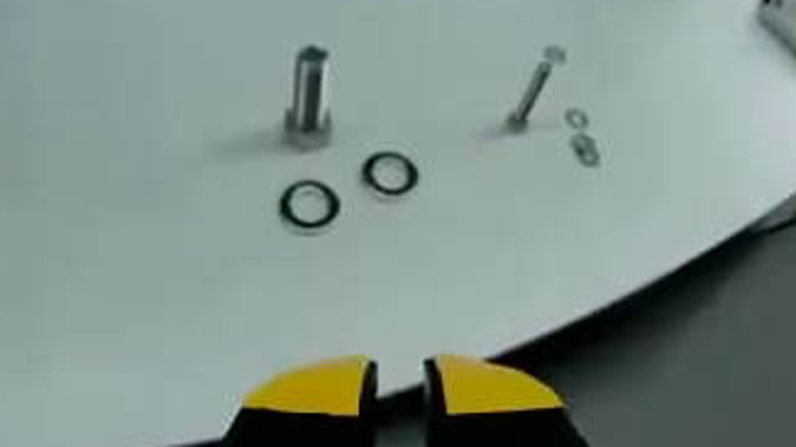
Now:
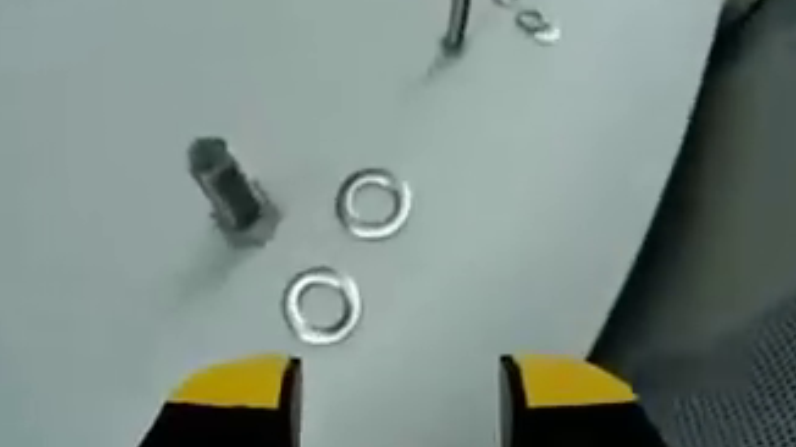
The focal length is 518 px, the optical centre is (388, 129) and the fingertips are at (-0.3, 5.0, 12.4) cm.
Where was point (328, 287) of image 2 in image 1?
[324, 201]
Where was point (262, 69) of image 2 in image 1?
[379, 60]
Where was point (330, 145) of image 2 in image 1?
[392, 122]
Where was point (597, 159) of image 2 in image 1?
[569, 255]
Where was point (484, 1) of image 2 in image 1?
[558, 111]
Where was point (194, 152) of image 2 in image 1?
[305, 48]
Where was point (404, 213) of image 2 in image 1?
[407, 194]
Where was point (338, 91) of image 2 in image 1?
[419, 102]
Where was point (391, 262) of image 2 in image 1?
[378, 215]
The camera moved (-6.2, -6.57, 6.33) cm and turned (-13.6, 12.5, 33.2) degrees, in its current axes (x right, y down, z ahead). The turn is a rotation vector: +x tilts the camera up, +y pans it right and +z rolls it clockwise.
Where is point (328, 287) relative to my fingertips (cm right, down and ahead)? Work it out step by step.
Match in image 1: (324, 201)
Lens distortion: small
With the camera's turn undone = (324, 201) rotated by (13.6, -12.5, -33.2) degrees = (229, 141)
Shift in y = 141 - 287 = -146 px
Pixels from centre = 141 - 129 = 12 px
Depth = (focal length · move down - pixels from centre · move ahead) / shift = (518 · (-6.57) - 12 · 6.33) / (-146) = (-3403.26 - 75.96) / (-146) = -3479.22 / (-146) = 23.8 cm
Right of the camera ≈ -2.9 cm
Down from the camera ≈ 7.6 cm
Offset = (right, down, depth) - fingertips = (-2.9, 7.6, 23.8) - (-0.3, 5.0, 12.4) = (-2.6, 2.6, 11.4) cm
Is that point where the fingertips would close? no
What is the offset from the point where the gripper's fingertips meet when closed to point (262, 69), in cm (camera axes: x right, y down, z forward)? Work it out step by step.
Match in image 1: (379, 60)
Lens distortion: small
With the camera's turn undone = (379, 60) rotated by (13.6, -12.5, -33.2) degrees = (188, -18)
Shift in y = -18 - 69 = -87 px
Pixels from centre = -18 - 129 = -147 px
Depth = (focal length · move down - pixels from centre · move ahead) / shift = (518 · (-6.57) - (-147) · 6.33) / (-87) = (-3403.26 - (-930.51)) / (-87) = -2472.75 / (-87) = 28.4 cm
Right of the camera ≈ -7.1 cm
Down from the camera ≈ -3.3 cm
Offset = (right, down, depth) - fingertips = (-7.1, -3.3, 28.4) - (-0.3, 5.0, 12.4) = (-6.8, -8.3, 16.0) cm
Is that point where the fingertips would close? no
